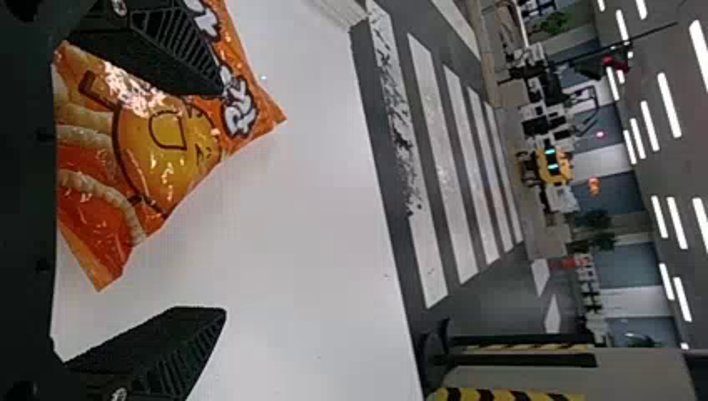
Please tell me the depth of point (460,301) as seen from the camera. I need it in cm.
around 288.0 centimetres

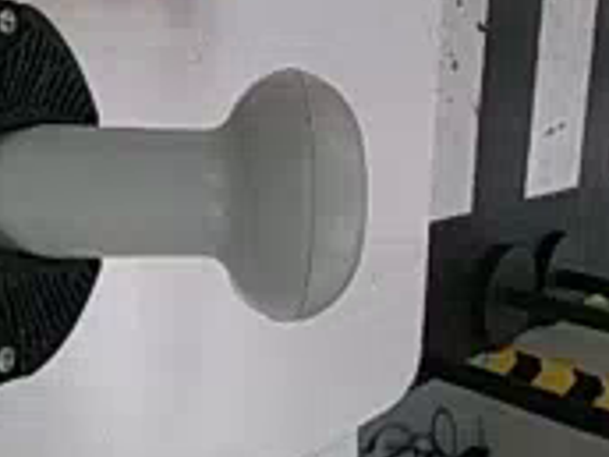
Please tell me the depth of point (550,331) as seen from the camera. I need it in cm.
around 255.7 centimetres

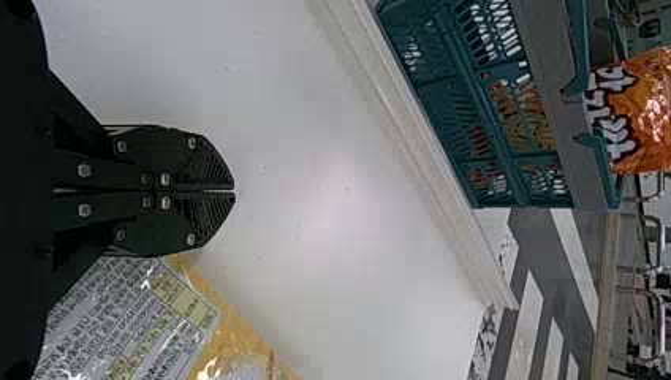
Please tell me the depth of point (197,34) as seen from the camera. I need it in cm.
around 21.0 centimetres

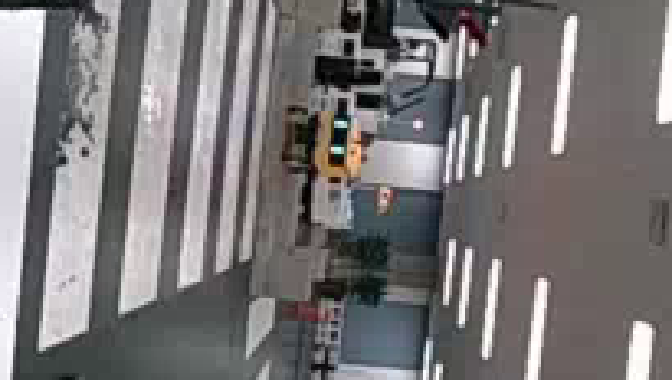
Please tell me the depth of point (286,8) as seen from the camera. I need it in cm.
around 644.9 centimetres

